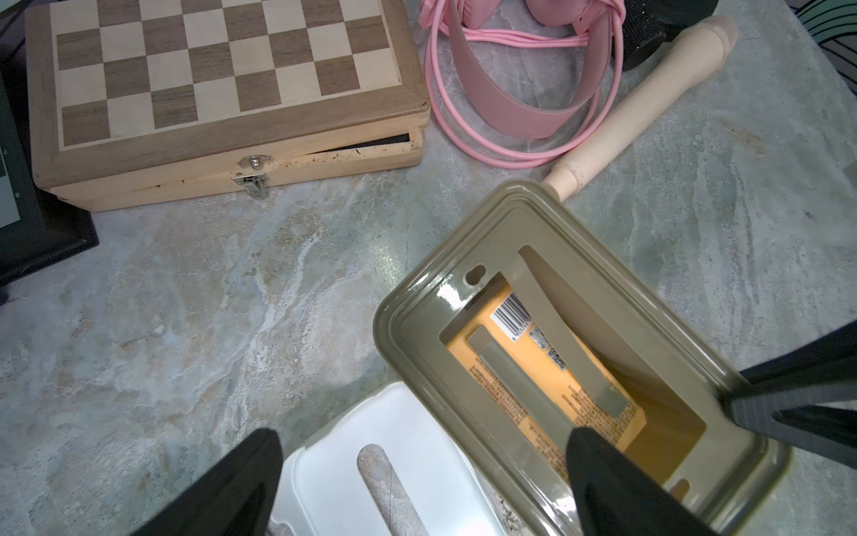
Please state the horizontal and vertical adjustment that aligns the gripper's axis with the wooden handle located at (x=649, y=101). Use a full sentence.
The in-plane displacement from the gripper axis to the wooden handle located at (x=649, y=101) amounts to 20.1 centimeters to the right and 9.5 centimeters up.

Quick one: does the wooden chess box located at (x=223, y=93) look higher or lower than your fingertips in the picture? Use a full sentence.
In the picture, the wooden chess box located at (x=223, y=93) appears higher than the fingertips.

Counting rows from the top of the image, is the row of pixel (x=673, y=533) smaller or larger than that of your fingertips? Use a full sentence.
The row number is larger for pixel (x=673, y=533).

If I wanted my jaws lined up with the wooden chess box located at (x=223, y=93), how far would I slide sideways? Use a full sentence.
Laterally, the wooden chess box located at (x=223, y=93) lies away from the gripper tips by 14.9 centimeters to the left.

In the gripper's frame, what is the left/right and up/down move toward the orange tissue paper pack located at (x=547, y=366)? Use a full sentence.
In the end effector's frame, pointing the fingers straight at the orange tissue paper pack located at (x=547, y=366) calls for a shift of 7.8 centimeters to the right and 4.4 centimeters down.

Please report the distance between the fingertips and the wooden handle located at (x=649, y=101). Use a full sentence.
The distance from the fingertips to the wooden handle located at (x=649, y=101) is 32.7 centimeters.

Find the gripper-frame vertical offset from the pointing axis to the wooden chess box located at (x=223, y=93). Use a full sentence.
The up/down offset of the wooden chess box located at (x=223, y=93) from the tool axis, in the gripper frame, is 9.9 centimeters up.

